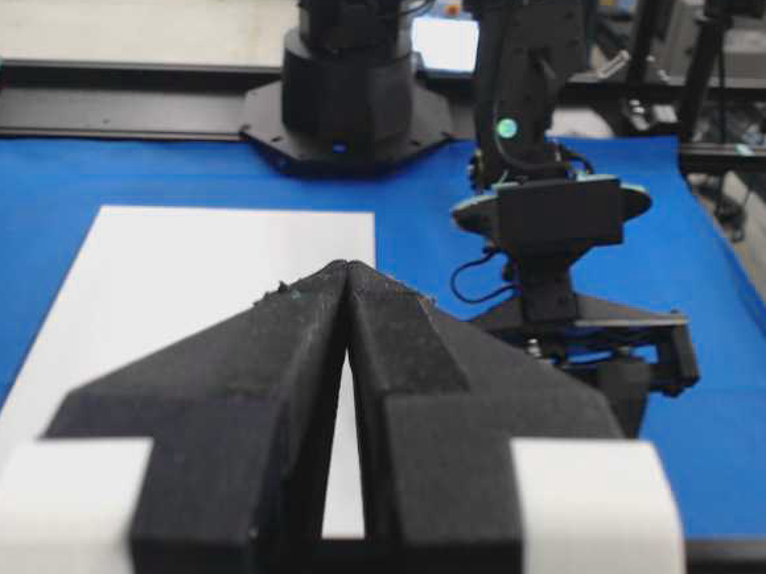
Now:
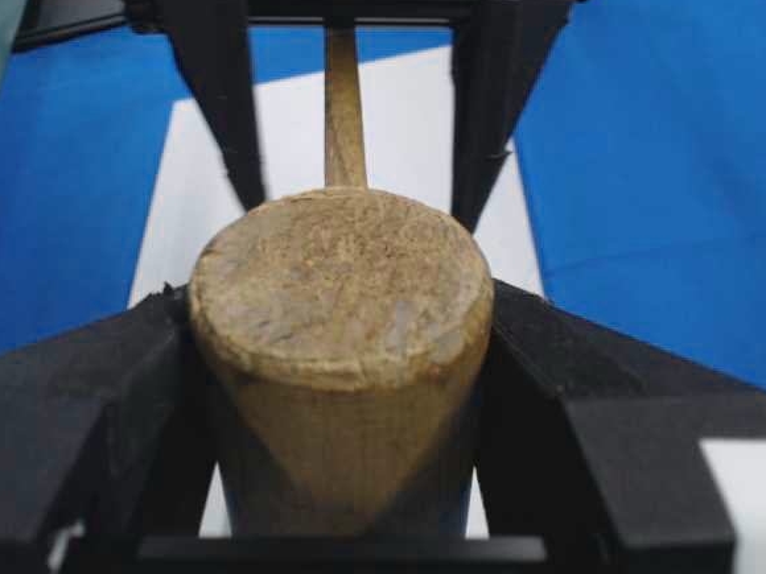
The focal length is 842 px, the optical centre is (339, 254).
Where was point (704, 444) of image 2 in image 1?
on the gripper
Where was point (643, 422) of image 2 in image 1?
on the gripper
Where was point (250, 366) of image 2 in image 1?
moved
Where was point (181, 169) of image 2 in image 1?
[97, 258]
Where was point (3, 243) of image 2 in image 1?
out of view
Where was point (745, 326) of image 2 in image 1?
hidden
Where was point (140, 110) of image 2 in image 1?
[69, 207]
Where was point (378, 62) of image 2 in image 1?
[277, 211]
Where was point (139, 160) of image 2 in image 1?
[61, 244]
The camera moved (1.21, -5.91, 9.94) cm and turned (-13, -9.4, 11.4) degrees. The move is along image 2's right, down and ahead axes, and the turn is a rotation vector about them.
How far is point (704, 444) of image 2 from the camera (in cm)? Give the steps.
Match in image 1: it moves with the camera, so can't triangulate
Estimated depth: about 8.5 cm
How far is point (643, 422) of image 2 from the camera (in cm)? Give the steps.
Match in image 1: it moves with the camera, so can't triangulate
Estimated depth: about 8.9 cm
